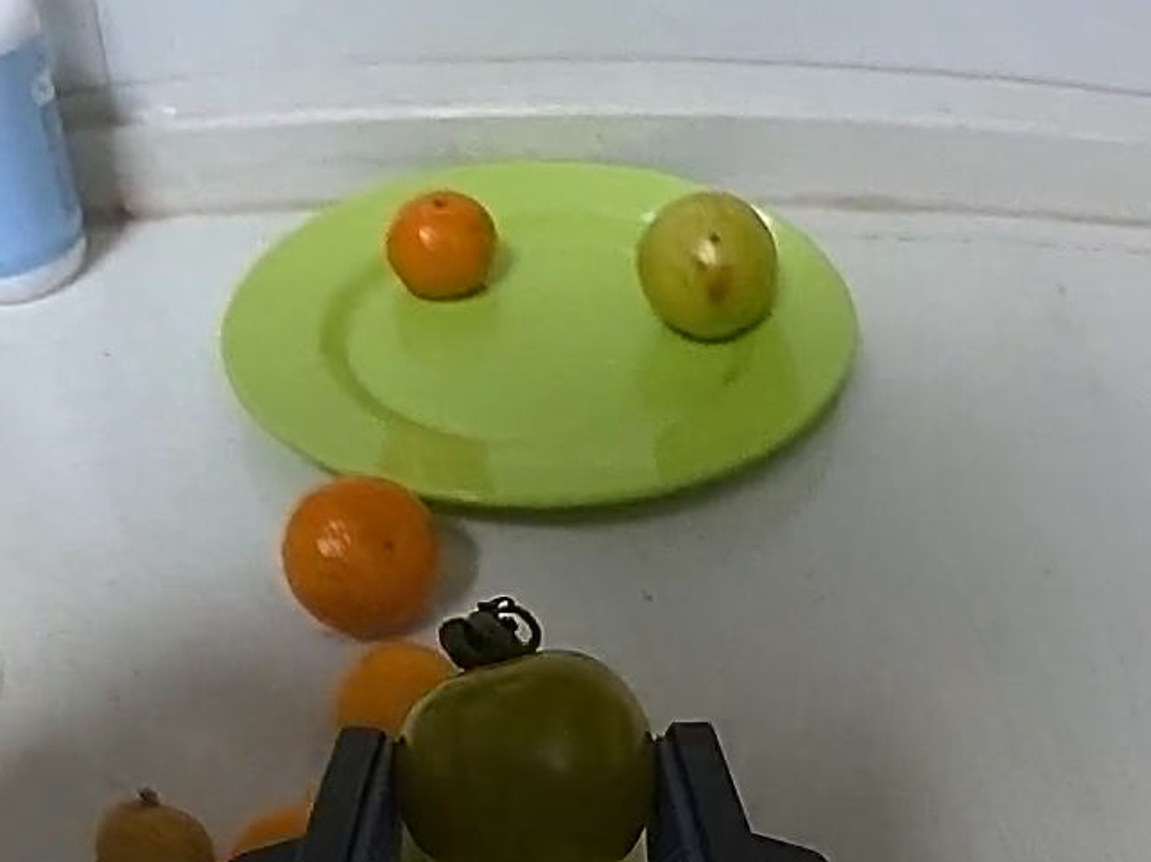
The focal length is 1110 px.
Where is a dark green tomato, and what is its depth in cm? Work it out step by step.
Position in the image: (526, 771)
Edges: (398, 784), (652, 769)
Apparent size = √((652 − 398)² + (784 − 769)²) = 254 px
Real size ≈ 2.7 cm
Depth = focal length × real size / apparent size = 1110 × 2.7 / 254 = 11.8 cm
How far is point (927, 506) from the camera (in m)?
0.325
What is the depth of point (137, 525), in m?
0.328
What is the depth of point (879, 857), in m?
0.233
